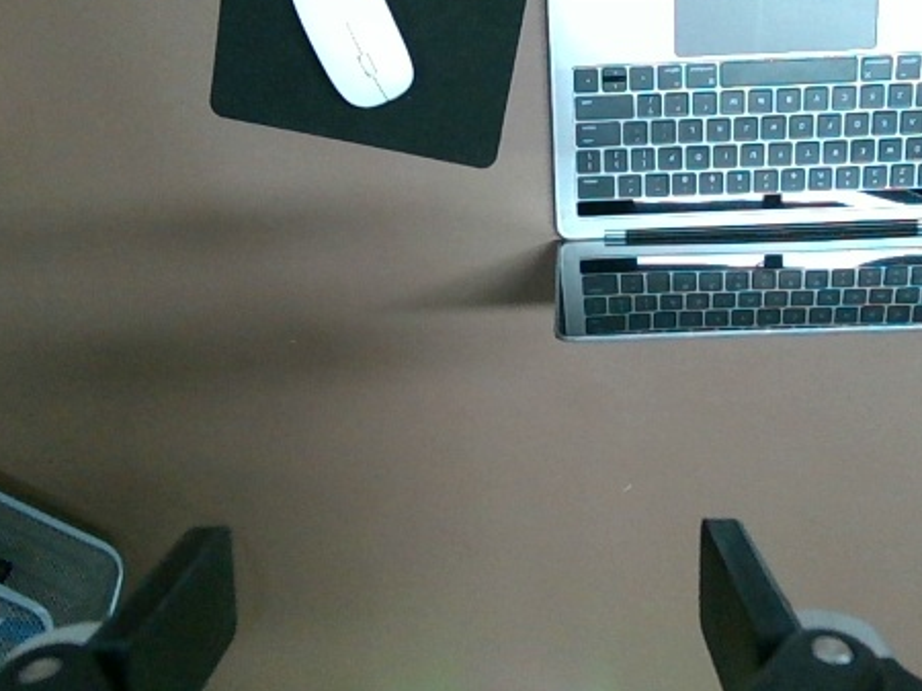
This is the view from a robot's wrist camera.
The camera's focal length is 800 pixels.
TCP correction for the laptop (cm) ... right by 18 and up by 13
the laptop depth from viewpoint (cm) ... 54
